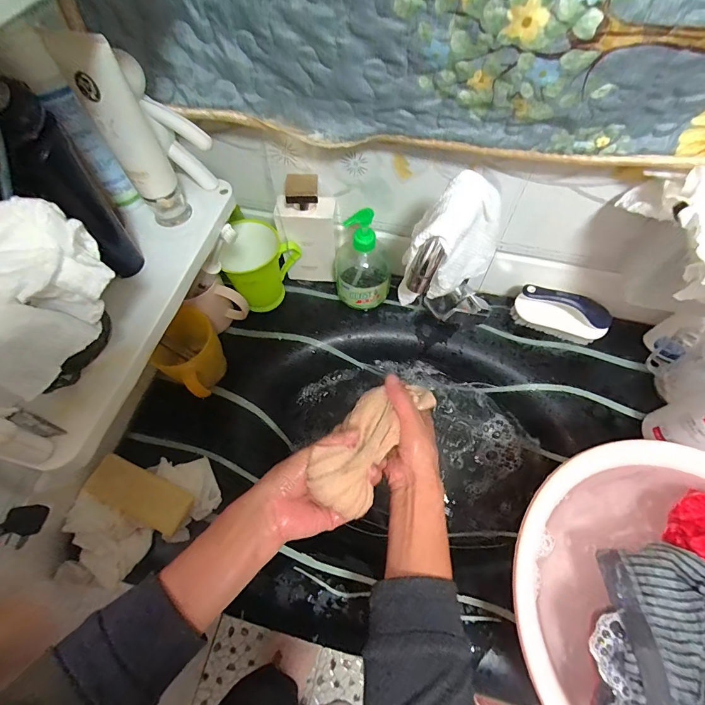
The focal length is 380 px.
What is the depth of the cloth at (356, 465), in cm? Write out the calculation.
Opposite edges: (419, 386), (336, 515)
True size: about 16.9 cm
Size in pixels = sqrt((419 - 336)^2 + (515 - 386)^2) = 153 px
Distance = focal length * true size / size in pixels = 380 * 16.9 / 153 = 42.0 cm
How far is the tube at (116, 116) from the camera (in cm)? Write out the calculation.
Opposite edges: (67, 30), (185, 221)
True size: about 19.4 cm
Size in pixels = sqrt((185 - 67)^2 + (221 - 30)^2) = 225 px
Distance = focal length * true size / size in pixels = 380 * 19.4 / 225 = 32.8 cm
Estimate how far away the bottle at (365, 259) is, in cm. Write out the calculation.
Opposite edges: (348, 218), (373, 309)
True size: about 13.7 cm
Size in pixels = sqrt((373 - 348)^2 + (309 - 218)^2) = 94 px
Distance = focal length * true size / size in pixels = 380 * 13.7 / 94 = 55.4 cm
